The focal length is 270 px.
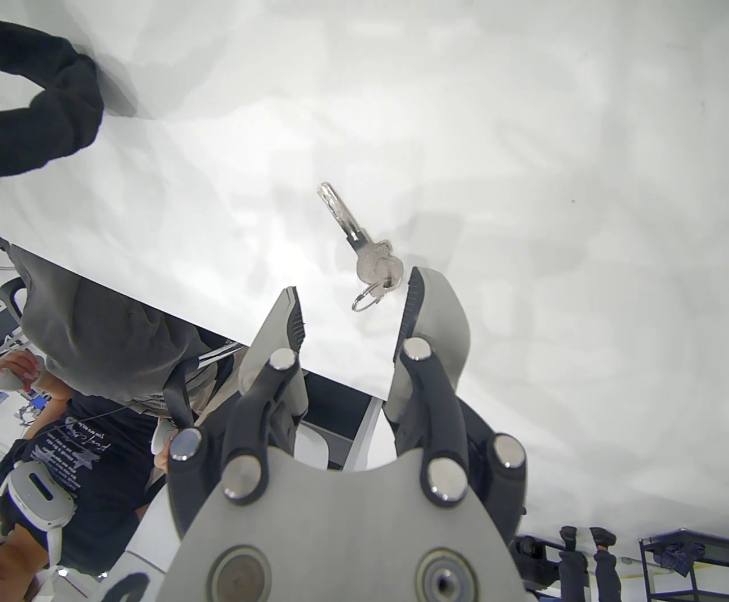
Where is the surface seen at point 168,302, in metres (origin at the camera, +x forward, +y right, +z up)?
(0.254, -0.178, -0.015)

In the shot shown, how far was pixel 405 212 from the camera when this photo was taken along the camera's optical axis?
0.383ft

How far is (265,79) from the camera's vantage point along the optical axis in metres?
0.103

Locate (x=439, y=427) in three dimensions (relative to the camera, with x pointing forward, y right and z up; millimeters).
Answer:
(66, 21, -35)

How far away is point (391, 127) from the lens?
0.098m

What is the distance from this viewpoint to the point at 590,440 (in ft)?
0.527

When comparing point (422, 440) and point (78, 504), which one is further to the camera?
point (78, 504)

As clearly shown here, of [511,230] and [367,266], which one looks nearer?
[511,230]

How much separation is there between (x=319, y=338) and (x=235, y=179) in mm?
116

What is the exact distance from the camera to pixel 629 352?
115 millimetres

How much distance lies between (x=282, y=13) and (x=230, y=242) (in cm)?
11.8

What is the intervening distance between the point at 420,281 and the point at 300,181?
7.2 cm

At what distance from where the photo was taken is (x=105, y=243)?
0.230 m

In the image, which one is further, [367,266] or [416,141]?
[367,266]

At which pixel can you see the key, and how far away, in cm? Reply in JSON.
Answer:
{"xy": [364, 250], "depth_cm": 13.6}

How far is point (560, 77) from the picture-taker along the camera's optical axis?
0.238ft

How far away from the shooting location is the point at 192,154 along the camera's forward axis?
0.455 feet

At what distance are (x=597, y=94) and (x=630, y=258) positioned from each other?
2.34 inches
